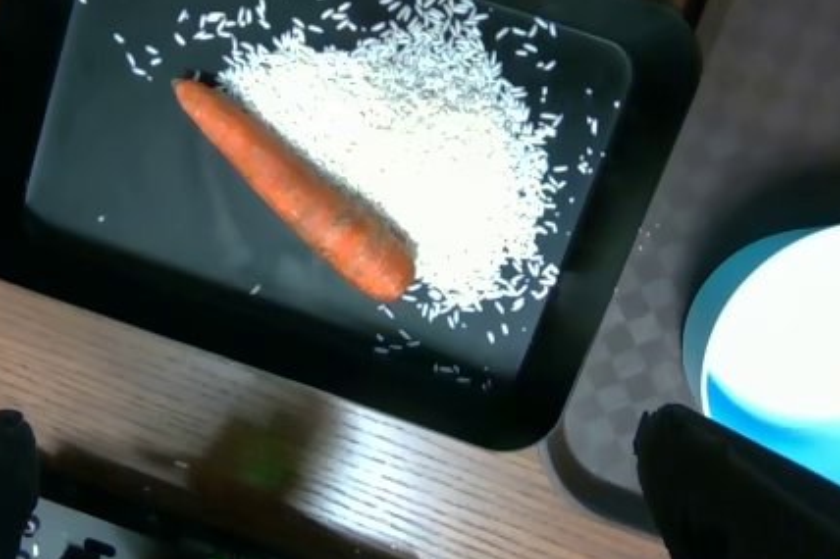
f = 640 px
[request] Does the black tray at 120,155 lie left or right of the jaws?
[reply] Left
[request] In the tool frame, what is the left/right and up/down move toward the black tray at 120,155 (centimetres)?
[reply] Left 9.8 centimetres and down 3.3 centimetres
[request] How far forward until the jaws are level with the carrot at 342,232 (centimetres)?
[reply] 16.5 centimetres
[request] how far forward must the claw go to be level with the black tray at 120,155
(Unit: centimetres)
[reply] 20.8 centimetres
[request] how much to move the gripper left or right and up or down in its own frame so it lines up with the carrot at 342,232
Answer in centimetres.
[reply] Right 0.5 centimetres and down 5.0 centimetres
